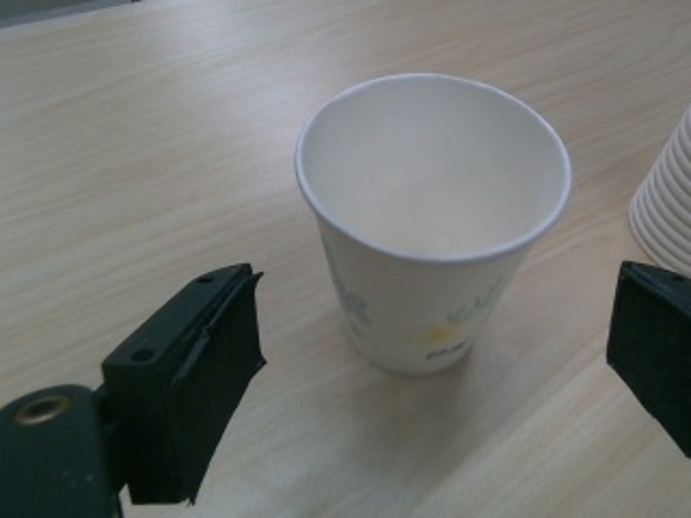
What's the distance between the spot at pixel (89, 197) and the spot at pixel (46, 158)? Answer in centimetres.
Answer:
4 centimetres
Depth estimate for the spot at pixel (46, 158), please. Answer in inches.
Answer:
10 inches
